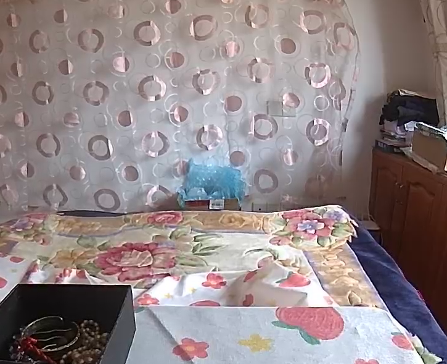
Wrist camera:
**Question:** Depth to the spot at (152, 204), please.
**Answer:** 221.4 cm

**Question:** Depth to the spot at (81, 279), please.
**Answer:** 97.0 cm

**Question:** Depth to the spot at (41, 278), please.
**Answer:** 100.4 cm

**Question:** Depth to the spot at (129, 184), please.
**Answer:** 218.0 cm

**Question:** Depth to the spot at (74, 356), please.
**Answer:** 27.8 cm

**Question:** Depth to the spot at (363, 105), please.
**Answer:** 215.1 cm

